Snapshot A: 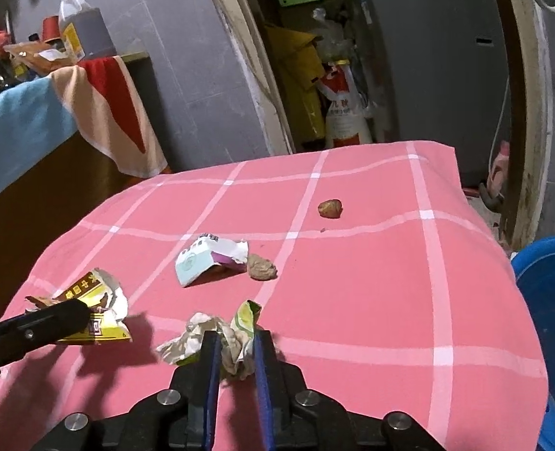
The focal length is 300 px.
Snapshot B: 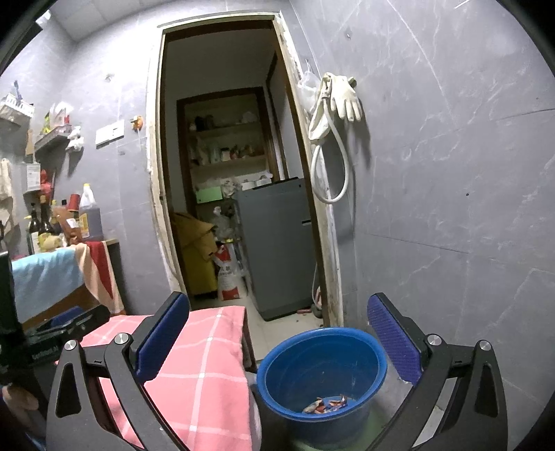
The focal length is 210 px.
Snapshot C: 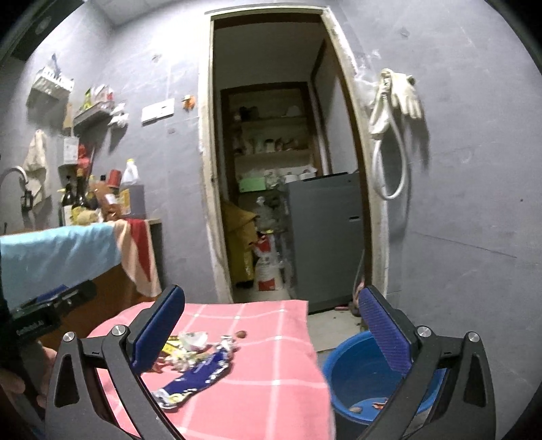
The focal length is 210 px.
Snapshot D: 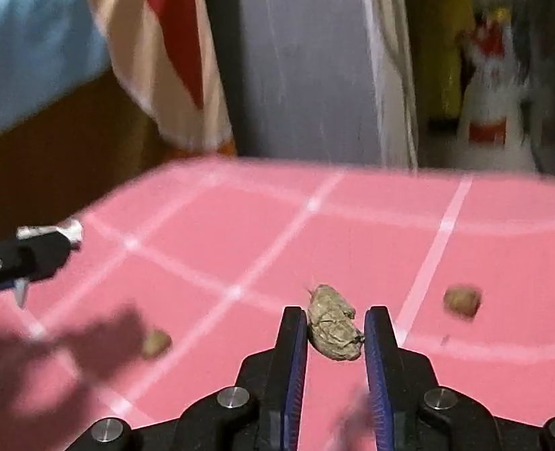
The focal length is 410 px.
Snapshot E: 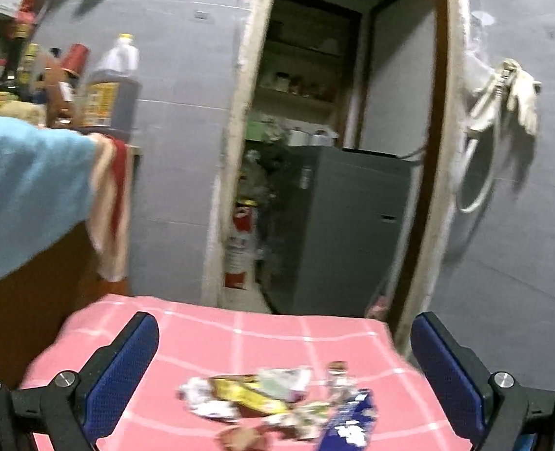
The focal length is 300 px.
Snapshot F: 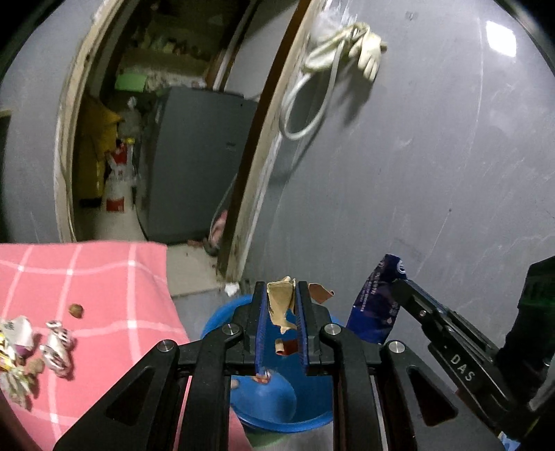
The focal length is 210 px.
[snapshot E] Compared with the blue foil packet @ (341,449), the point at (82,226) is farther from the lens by 18.4 centimetres.
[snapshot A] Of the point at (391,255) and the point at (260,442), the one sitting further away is the point at (391,255).
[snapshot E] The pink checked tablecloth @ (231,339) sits 39.7 centimetres from the camera.
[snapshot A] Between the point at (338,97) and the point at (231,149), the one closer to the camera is the point at (231,149).
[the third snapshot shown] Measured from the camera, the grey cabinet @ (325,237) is 119.6 centimetres away.
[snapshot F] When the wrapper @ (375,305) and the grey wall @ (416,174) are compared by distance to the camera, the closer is the wrapper.
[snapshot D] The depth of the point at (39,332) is 24.6 centimetres.
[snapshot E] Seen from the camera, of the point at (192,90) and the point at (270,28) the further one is the point at (270,28).
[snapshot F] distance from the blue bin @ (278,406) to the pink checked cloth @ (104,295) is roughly 47.0 centimetres
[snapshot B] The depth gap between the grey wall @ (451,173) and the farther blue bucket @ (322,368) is 11.1 centimetres.
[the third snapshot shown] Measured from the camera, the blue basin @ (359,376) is 40.0 centimetres away.
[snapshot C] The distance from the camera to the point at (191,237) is 81.7 centimetres.
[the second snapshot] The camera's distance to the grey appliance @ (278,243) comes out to 128.2 centimetres.
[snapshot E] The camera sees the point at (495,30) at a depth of 72.0 centimetres.
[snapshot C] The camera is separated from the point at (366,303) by 9.9 centimetres.
